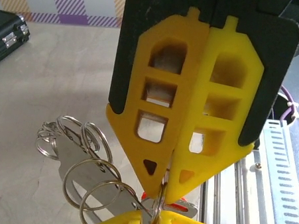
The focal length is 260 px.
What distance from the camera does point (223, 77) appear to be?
0.09 metres

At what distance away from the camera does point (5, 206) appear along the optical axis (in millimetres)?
353

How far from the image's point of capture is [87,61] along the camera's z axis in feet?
1.91

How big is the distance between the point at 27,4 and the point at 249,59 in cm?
85.2

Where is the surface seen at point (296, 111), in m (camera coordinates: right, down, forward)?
(0.258, 0.000, 0.459)

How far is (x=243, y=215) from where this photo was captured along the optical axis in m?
0.34

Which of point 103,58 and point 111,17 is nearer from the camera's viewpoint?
point 103,58

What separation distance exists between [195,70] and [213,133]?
23 mm

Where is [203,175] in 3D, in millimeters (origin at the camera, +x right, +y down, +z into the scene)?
(19, 22, 89)

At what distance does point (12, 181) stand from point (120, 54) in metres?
0.38

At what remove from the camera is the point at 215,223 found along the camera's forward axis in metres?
0.33

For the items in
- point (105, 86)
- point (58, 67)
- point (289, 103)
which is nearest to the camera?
point (289, 103)

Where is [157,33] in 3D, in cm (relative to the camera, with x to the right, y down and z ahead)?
(0.2, -2.3, 7.9)

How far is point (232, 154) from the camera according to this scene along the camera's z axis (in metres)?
0.09

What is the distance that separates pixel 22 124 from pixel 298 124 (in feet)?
1.58

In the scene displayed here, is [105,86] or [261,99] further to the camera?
[105,86]

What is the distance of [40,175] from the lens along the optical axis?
0.39 metres

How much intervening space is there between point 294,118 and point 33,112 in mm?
468

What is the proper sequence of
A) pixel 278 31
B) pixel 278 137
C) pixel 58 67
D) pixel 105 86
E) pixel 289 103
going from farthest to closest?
pixel 58 67
pixel 105 86
pixel 289 103
pixel 278 137
pixel 278 31

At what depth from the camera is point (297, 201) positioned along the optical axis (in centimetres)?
35.2

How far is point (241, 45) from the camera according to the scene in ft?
0.25

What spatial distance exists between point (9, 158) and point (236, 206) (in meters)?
0.35

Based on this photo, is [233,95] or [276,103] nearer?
[233,95]
